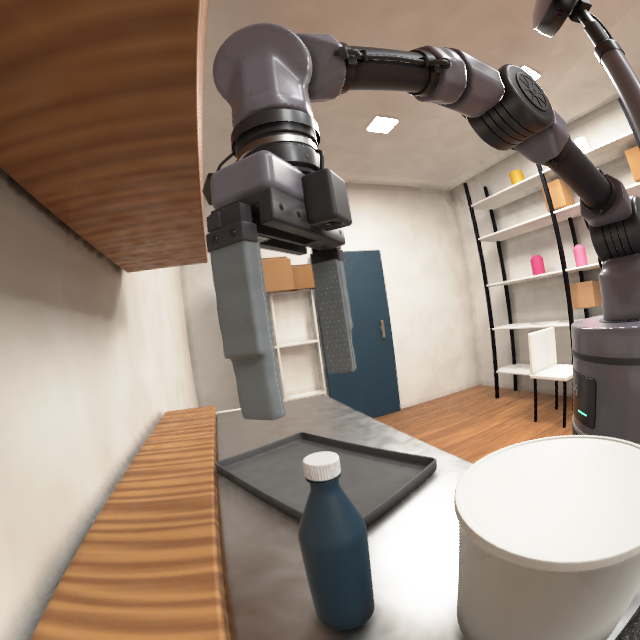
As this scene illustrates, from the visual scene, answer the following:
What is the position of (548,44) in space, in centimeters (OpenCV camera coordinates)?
(171.5, -206.7, 141.3)

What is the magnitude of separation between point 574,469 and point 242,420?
120.8 cm

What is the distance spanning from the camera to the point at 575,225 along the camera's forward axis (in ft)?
9.104

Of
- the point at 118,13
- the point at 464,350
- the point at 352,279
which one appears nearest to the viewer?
the point at 118,13

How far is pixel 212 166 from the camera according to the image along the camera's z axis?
3153 mm

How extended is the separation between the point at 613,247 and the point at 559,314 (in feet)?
11.819

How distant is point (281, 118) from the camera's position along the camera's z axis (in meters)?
0.197

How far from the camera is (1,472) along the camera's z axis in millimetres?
258

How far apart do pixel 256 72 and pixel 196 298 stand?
3567mm

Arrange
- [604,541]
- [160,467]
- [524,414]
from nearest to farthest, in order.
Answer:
[604,541]
[160,467]
[524,414]

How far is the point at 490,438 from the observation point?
2637 mm

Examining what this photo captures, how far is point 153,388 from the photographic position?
4.546 ft

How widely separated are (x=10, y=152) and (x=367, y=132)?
10.641 feet

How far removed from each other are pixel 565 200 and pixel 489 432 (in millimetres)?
2485

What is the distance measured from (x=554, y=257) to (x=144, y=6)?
4.184 m

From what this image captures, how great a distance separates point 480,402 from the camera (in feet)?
12.367

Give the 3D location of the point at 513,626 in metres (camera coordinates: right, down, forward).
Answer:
(0.156, 0.247, 0.149)

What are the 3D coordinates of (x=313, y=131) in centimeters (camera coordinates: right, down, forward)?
(-0.5, -14.2, 22.0)

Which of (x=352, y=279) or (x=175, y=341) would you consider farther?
(x=352, y=279)

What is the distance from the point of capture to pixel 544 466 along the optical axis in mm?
257

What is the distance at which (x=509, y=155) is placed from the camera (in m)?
3.422

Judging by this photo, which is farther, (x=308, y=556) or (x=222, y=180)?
(x=308, y=556)

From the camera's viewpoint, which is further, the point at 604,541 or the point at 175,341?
the point at 175,341
